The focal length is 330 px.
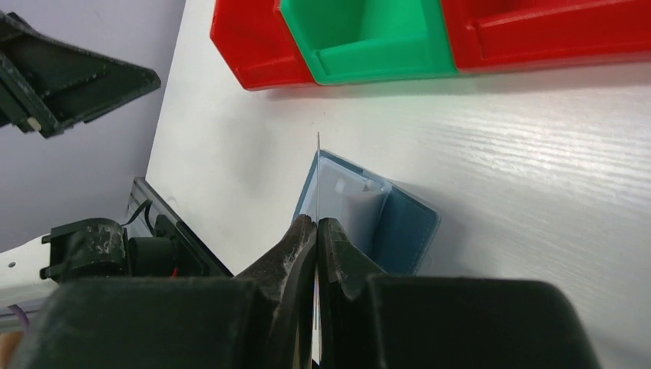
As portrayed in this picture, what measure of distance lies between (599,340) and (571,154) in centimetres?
9.0

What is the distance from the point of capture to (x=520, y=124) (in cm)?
18.9

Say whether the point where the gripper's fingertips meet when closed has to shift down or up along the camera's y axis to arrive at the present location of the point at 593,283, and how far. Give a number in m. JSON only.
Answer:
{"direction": "down", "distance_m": 0.030}

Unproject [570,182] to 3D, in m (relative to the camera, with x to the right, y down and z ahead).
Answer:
(0.128, 0.000, 0.169)

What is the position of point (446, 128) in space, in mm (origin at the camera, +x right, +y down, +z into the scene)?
(83, -36, 221)

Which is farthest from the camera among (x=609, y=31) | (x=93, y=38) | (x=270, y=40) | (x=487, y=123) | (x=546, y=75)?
(x=93, y=38)

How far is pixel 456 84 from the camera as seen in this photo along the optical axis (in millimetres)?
219

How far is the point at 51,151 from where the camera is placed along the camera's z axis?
1.953 ft

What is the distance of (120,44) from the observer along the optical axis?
0.61 meters

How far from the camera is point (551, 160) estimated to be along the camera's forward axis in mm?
176

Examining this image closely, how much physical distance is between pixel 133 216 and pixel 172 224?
197mm

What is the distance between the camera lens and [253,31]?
1.142 feet

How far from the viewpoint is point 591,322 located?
0.516 feet

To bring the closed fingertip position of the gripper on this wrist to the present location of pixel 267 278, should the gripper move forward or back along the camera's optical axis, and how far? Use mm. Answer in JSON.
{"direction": "back", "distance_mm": 73}

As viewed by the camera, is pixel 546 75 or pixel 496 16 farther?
pixel 546 75

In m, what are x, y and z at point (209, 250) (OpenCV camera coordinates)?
(-0.153, 0.092, 0.448)

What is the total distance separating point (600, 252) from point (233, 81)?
1.367ft

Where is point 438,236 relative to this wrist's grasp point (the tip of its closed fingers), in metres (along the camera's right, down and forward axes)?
(0.078, 0.017, 0.067)

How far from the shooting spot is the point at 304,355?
0.07 meters

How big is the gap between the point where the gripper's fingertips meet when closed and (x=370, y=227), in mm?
96

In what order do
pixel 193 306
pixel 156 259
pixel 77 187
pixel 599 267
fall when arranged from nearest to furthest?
pixel 193 306
pixel 599 267
pixel 156 259
pixel 77 187

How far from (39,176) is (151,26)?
1.137 feet

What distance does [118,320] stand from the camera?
0.101ft

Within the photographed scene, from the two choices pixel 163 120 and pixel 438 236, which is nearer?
pixel 438 236

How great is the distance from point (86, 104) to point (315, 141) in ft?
0.60

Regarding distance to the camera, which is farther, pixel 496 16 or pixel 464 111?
pixel 464 111

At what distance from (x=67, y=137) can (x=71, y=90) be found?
46.5 cm
